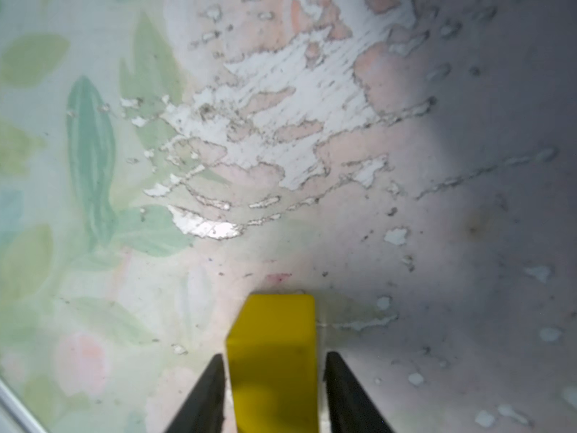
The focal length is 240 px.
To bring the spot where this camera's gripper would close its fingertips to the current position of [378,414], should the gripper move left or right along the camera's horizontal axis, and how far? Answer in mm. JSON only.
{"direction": "right", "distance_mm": 30}

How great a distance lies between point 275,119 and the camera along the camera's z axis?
3.44 inches

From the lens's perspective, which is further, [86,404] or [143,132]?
[86,404]

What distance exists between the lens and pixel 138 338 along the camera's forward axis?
11.1cm

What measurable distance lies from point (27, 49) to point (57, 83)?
16 millimetres

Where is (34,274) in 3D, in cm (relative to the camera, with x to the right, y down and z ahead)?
(-12.6, 2.7, 10.9)

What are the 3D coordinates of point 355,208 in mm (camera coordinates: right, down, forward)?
(24, -2, 91)

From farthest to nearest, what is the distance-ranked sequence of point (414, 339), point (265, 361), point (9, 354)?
point (9, 354) > point (414, 339) > point (265, 361)

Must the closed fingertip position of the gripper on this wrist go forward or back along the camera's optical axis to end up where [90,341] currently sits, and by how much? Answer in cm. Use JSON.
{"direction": "forward", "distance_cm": 2.0}

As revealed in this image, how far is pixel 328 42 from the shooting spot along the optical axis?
8.2 centimetres

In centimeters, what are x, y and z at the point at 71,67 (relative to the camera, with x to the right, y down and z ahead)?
(-8.6, -5.5, 8.9)

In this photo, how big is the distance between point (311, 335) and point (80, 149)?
0.114 meters

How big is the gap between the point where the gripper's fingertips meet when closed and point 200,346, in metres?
0.036

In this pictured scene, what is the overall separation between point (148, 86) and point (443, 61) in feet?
0.332

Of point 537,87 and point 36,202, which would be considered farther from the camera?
point 36,202

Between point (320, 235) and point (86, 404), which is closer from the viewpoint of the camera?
point (320, 235)

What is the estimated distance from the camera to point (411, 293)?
0.312ft

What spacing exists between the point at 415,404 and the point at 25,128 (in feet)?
0.648

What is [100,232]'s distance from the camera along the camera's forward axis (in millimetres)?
102

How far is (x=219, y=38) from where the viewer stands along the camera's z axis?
8.4cm

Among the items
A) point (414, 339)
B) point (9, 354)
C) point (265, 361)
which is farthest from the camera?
point (9, 354)

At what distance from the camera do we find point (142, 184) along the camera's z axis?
96 mm

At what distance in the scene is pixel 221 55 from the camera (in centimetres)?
8.5

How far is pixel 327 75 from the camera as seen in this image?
84 mm

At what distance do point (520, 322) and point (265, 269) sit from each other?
9.3 cm

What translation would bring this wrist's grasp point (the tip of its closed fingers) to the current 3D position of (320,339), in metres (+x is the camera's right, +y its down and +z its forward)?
(0.020, -0.005, 0.008)
